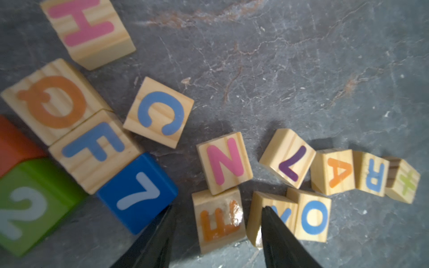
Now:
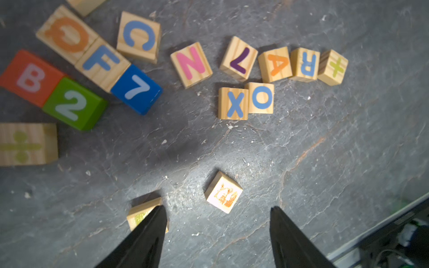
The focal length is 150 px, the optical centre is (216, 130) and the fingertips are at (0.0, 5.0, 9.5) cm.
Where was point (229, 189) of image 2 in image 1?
out of view
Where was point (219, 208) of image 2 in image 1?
out of view
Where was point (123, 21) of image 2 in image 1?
[143, 90]
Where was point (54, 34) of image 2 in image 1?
[32, 98]
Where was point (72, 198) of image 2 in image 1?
out of view
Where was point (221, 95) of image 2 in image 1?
[260, 208]
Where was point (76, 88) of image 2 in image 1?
[37, 183]
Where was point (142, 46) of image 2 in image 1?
[161, 129]
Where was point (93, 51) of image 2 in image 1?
[87, 129]
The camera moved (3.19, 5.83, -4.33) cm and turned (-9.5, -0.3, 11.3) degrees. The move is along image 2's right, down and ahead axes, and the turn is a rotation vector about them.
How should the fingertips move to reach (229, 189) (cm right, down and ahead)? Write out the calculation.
Same point in image 1: out of view, so can't triangulate
Estimated depth ≈ 15.8 cm
Right of the camera ≈ 1.4 cm
Down from the camera ≈ 5.8 cm
Offset = (right, down, depth) − fingertips = (1.4, 5.8, 15.8) − (0.0, 5.0, 9.5) = (1.4, 0.8, 6.3) cm
Would the fingertips close on that exact spot? no
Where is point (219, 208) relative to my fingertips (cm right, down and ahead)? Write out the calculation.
Same point in image 1: out of view, so can't triangulate
Estimated depth ≈ 15.8 cm
Right of the camera ≈ 0.4 cm
Down from the camera ≈ 7.7 cm
Offset = (right, down, depth) − fingertips = (0.4, 7.7, 15.8) − (0.0, 5.0, 9.5) = (0.4, 2.7, 6.3) cm
Would the fingertips close on that exact spot? no
